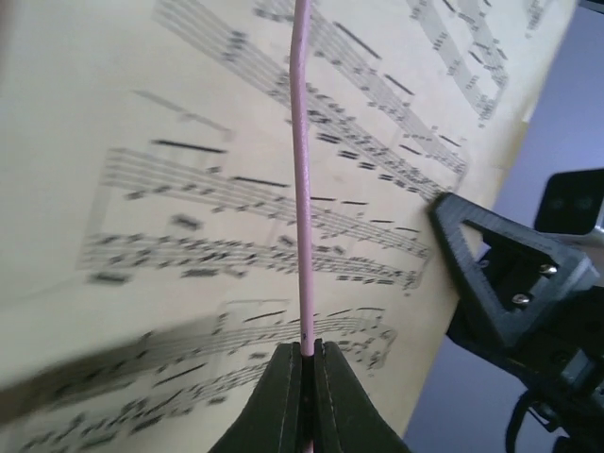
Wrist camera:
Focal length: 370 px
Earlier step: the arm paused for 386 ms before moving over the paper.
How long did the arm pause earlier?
386 ms

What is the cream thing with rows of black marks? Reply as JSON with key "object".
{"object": "sheet music"}

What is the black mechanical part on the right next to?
The edge of the printed paper

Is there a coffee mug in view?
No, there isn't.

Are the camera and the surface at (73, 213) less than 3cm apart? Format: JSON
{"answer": false}

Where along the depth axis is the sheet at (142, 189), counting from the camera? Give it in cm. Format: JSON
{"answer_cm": 8.1}

